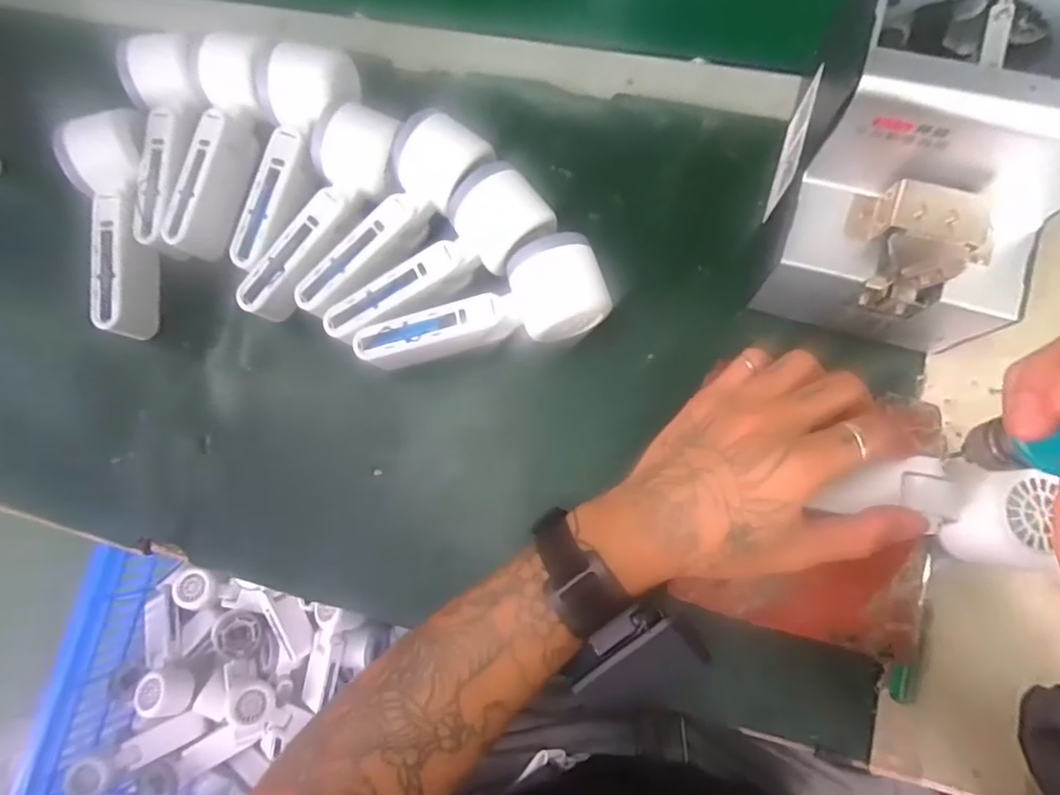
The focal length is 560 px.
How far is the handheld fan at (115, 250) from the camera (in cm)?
40.9
